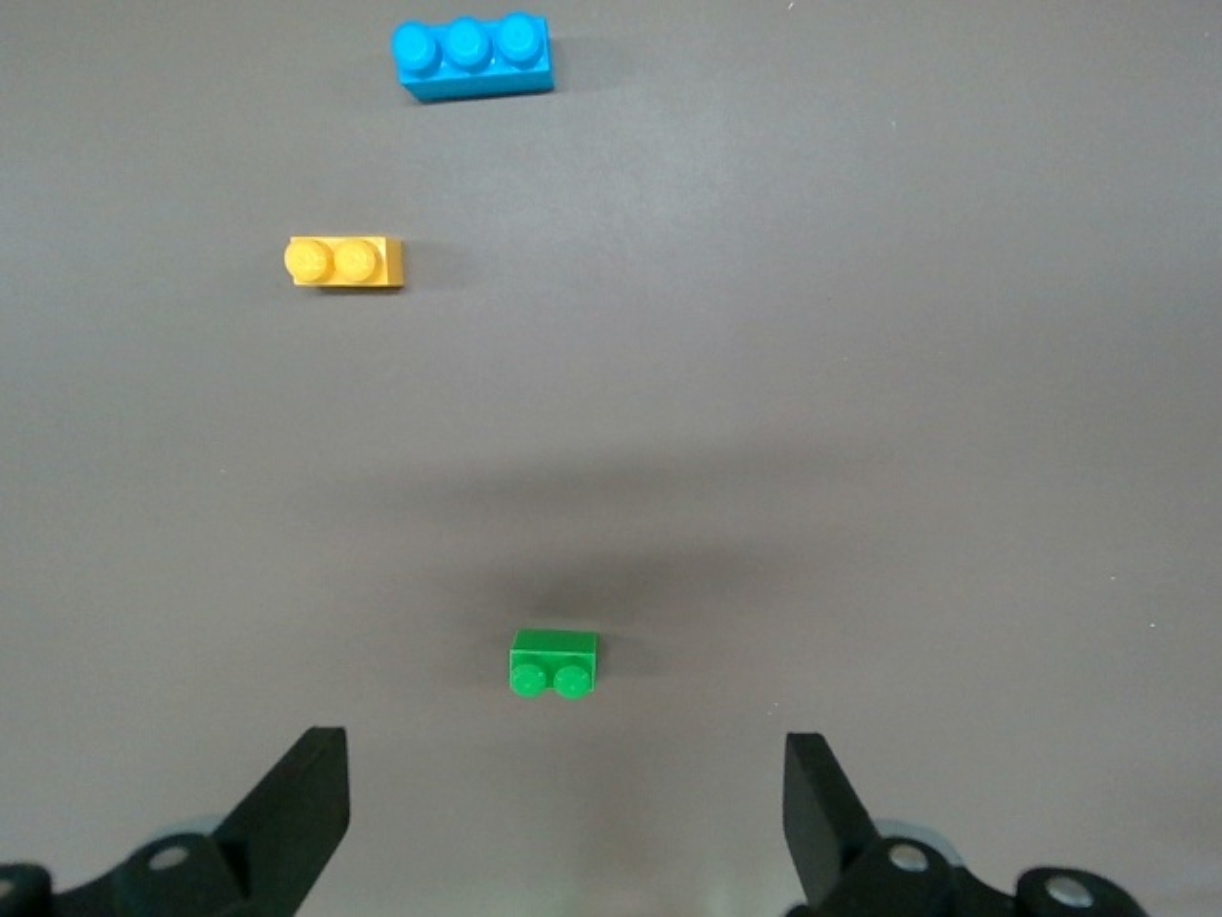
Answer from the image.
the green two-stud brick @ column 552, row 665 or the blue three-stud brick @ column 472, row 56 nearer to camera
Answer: the blue three-stud brick
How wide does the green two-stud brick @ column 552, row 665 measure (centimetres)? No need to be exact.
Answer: ~6 centimetres
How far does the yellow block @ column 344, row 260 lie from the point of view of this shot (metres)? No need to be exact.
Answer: ~0.47 metres
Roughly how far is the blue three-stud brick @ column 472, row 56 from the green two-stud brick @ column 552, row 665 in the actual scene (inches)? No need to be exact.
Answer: ~16 inches
